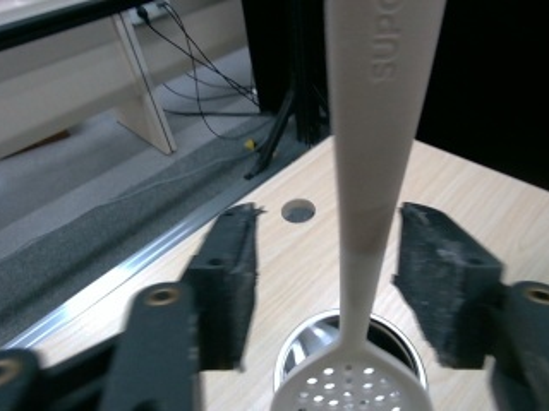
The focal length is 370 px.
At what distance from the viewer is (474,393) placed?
0.338 meters

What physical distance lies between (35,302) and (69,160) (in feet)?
2.461

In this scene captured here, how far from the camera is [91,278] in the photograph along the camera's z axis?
1257 millimetres

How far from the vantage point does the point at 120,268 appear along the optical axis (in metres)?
1.249

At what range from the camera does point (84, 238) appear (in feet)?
4.523

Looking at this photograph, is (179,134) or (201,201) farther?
(179,134)

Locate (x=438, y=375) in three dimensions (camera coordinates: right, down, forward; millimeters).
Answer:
(161, 167, 353)

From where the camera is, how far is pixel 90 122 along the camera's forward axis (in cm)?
195.4

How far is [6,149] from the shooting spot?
1.257 metres

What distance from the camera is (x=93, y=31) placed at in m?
1.260

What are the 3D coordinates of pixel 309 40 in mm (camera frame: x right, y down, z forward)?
(119, -553, 1236)

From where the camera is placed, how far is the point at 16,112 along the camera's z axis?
4.018 feet

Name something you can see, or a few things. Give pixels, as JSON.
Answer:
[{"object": "handle", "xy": [373, 172]}]

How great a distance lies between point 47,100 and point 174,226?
0.583 metres

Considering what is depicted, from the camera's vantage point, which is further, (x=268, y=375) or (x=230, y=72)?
(x=230, y=72)

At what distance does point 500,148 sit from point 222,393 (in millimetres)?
897

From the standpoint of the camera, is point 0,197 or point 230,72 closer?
point 0,197

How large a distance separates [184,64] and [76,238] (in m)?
0.795
